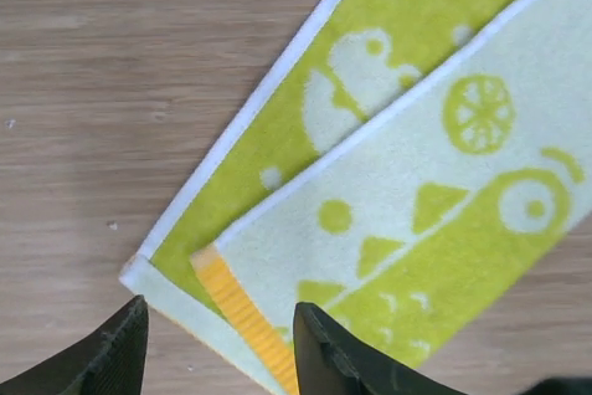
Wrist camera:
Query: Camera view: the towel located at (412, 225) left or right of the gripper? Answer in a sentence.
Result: To bring the tool in line with the towel located at (412, 225), nudge it right.
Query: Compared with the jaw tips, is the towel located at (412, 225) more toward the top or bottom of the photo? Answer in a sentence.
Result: The towel located at (412, 225) is nearer the top of the photo than the jaw tips.
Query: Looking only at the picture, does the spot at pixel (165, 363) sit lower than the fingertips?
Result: Yes.
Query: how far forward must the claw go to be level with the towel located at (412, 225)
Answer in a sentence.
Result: The approach-axis offset between the TCP and the towel located at (412, 225) is 6.4 centimeters.
